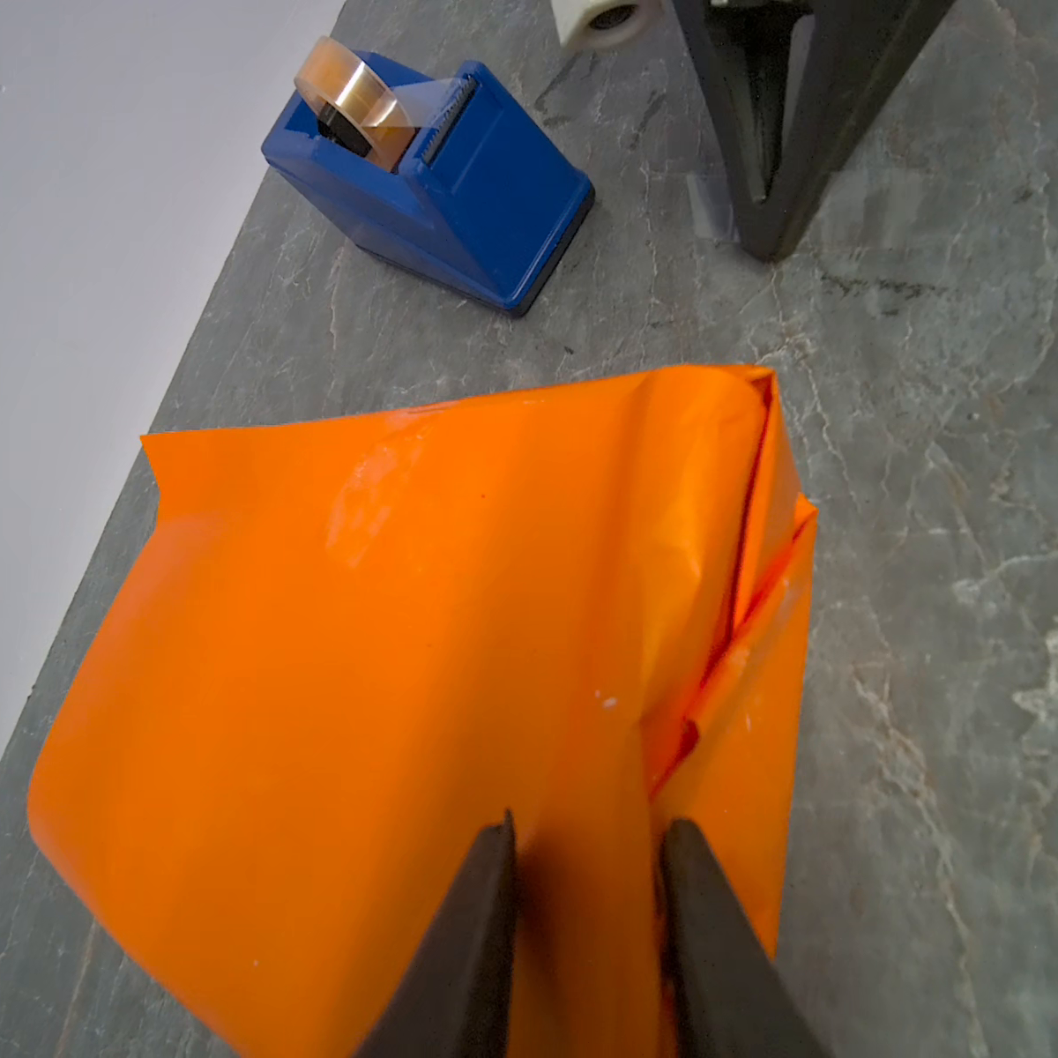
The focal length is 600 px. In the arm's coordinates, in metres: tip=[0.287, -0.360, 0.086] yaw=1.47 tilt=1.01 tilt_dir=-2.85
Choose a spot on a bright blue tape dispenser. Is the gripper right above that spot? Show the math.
Bright blue tape dispenser: pixel (475, 214)
Where the gripper would land: (572, 865)
Error right in the image ≈ -0.055 m
Error up in the image ≈ 0.195 m
Image right, in the arm's axes = (cos(yaw), sin(yaw)) = (cos(1.47), sin(1.47)) = (0.101, 0.995)
Image up, in the arm's axes = (-sin(yaw), cos(yaw)) = (-0.995, 0.101)
Move = error right × image right + error up × image up = -0.055 × (0.101, 0.995) + 0.195 × (-0.995, 0.101) = (-0.200, -0.035) m
Target = tip + move = (0.287, -0.360) + (-0.200, -0.035) = (0.087, -0.395) m
Length of the move = √((-0.200)² + (-0.035)²) = 0.203 m
Lined up (within 0.02 m)? 0.203 ≥ 0.02, so no
